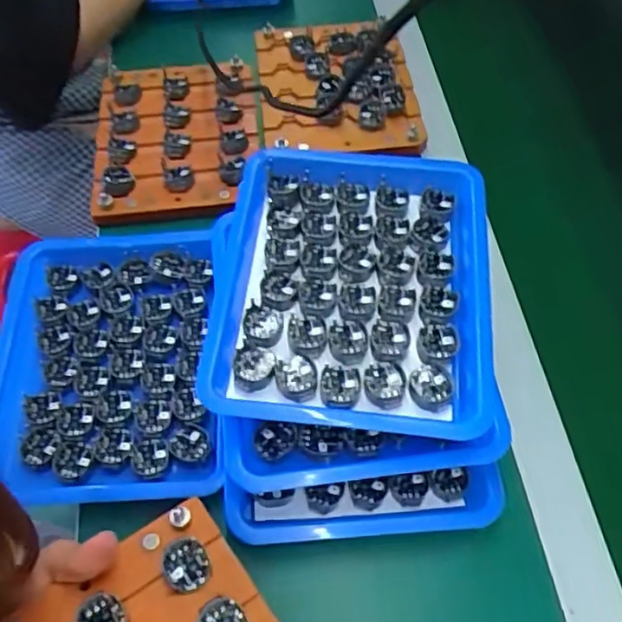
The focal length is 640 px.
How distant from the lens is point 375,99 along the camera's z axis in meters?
0.60

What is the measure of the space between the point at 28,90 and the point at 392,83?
1.095 ft

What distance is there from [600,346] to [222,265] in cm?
36.3

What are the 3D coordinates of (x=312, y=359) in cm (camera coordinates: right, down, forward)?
(0.1, 3.0, 39.8)

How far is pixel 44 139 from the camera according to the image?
75.5 centimetres

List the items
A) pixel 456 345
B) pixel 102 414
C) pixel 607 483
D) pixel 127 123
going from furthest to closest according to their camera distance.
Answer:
pixel 607 483, pixel 127 123, pixel 102 414, pixel 456 345

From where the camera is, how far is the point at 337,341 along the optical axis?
0.41 m

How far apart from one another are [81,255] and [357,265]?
228 mm

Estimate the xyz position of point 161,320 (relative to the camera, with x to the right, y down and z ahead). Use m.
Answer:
(-0.114, 0.008, 0.485)

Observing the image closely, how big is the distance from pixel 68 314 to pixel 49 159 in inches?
14.14

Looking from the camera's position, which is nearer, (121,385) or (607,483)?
(121,385)

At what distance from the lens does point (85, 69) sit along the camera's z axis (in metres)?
0.78

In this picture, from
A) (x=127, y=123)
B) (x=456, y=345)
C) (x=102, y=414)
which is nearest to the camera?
(x=456, y=345)

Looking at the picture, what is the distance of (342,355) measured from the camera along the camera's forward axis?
39.9 centimetres

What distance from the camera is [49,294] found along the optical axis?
0.50 meters

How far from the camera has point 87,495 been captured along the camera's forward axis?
404 mm

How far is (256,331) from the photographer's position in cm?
40.7

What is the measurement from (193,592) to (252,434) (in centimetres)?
9.7

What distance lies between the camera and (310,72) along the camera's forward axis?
0.62 metres

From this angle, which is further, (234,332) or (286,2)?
(286,2)

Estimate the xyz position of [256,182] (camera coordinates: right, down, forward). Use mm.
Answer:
(-40, -95, 470)

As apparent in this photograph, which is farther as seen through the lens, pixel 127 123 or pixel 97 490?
pixel 127 123

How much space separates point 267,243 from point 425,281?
0.367 feet
